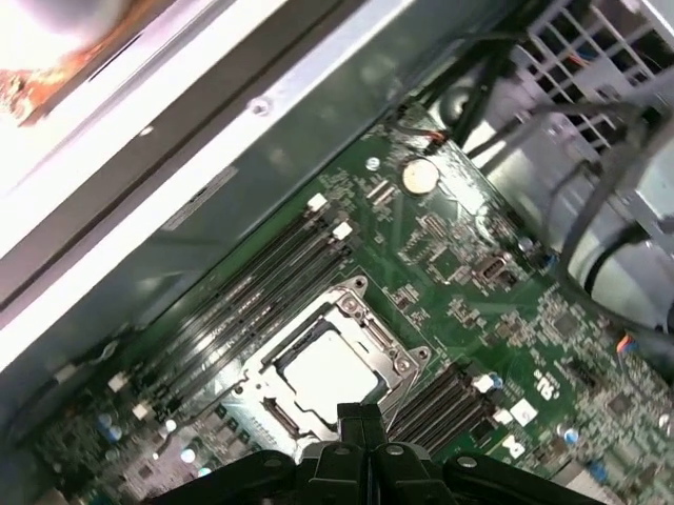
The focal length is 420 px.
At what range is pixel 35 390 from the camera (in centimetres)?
18.6

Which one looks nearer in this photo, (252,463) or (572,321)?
(252,463)

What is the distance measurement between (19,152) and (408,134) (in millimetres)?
244

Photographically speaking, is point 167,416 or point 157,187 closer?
point 157,187

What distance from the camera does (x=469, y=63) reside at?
0.839ft

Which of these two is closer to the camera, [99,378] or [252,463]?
[252,463]

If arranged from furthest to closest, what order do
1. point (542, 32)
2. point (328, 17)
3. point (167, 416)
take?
point (167, 416) > point (542, 32) > point (328, 17)

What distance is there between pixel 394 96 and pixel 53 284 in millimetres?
185

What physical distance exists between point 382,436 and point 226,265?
0.147 m

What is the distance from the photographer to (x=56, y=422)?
24.3 centimetres

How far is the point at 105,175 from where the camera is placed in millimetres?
91

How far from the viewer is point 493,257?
24.2 centimetres

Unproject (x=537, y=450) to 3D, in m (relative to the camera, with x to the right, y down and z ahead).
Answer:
(0.120, 0.115, 0.244)

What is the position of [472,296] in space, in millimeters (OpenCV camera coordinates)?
(80, 23, 244)

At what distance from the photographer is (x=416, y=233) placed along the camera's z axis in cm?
24.3

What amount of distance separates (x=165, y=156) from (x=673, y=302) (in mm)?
304

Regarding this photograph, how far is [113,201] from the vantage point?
0.299ft

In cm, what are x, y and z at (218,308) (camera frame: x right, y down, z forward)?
(-6.7, 3.0, 24.1)

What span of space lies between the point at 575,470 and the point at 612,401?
0.046 metres

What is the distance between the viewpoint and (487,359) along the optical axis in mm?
245

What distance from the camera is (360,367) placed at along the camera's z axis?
23.6 centimetres

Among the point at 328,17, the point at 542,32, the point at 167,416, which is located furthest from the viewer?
the point at 167,416

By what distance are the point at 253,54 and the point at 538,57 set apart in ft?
0.669
